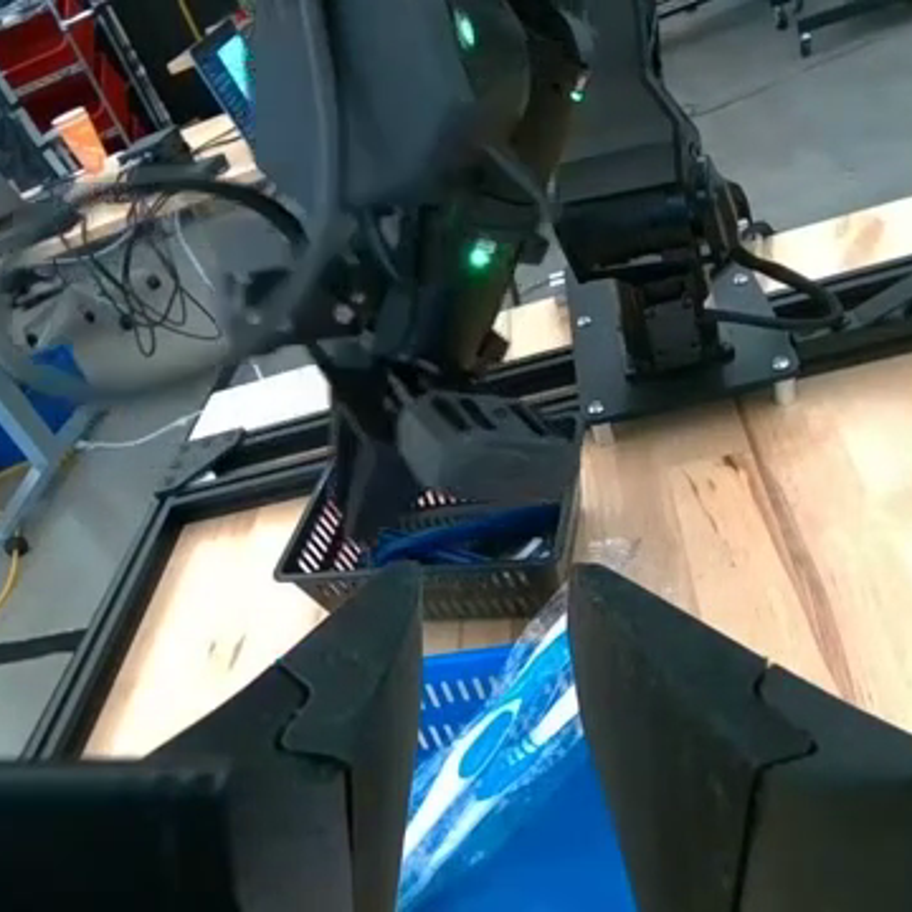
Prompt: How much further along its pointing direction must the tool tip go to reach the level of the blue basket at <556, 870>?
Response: 5.7 in

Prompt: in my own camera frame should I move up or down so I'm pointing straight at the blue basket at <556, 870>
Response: down

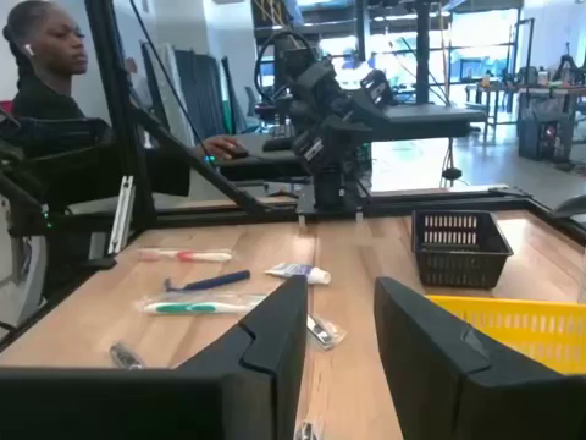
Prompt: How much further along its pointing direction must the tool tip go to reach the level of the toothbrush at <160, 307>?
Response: 12.4 in

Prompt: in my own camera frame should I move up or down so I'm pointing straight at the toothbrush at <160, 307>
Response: down

